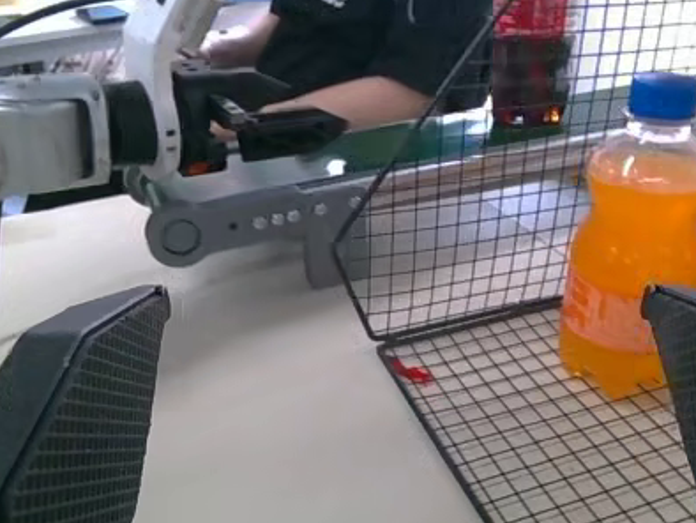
Operator: Tell me how far into the scene the surface at (599, 186) sits, measured from the camera. Give it in inches.
Robot: 12.8 in
Operator: Tell me how far into the scene the orange-drink bottles @ (633, 260) sits, measured from the camera. Give it in inches.
Robot: 12.8 in
Operator: Tell me how far into the scene the surface at (264, 400) sits, measured from the camera. Give it in inches.
Robot: 14.6 in
Operator: Tell me how far into the scene the surface at (442, 211) sits, measured from the camera. Give it in inches.
Robot: 19.6 in
